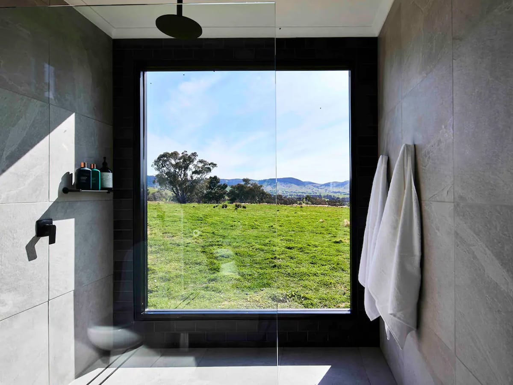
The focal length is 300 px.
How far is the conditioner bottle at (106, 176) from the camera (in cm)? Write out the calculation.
Edges: (105, 156), (107, 190)
Physical size ≈ 16.7 cm
Size in the image = √((107 - 105)² + (190 - 156)²) = 34 px
Distance = focal length × physical size / size in the image = 300 × 16.7 / 34 = 147.4 cm
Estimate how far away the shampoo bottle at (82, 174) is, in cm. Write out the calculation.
Edges: (83, 162), (83, 190)
Physical size ≈ 13.4 cm
Size in the image = 190 - 162 = 28 px
Distance = focal length × physical size / size in the image = 300 × 13.4 / 28 = 143.6 cm
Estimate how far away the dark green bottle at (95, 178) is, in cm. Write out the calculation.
Edges: (94, 164), (95, 190)
Physical size ≈ 13.0 cm
Size in the image = √((95 - 94)² + (190 - 164)²) = 26 px
Distance = focal length × physical size / size in the image = 300 × 13.0 / 26 = 150.0 cm
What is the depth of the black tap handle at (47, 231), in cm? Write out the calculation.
Edges: (48, 218), (49, 244)
Physical size ≈ 12.4 cm
Size in the image = √((49 - 48)² + (244 - 218)²) = 26 px
Distance = focal length × physical size / size in the image = 300 × 12.4 / 26 = 143.1 cm
